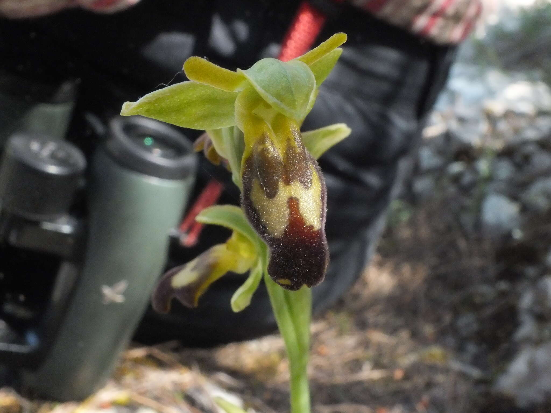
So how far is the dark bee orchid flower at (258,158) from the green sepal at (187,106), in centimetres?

0.9 cm

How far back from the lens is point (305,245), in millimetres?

76 mm

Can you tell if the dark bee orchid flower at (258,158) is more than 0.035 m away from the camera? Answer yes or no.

Yes

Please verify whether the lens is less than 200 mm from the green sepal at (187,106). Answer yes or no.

Yes

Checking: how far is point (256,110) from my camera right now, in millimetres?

82 mm

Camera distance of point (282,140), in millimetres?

82 mm

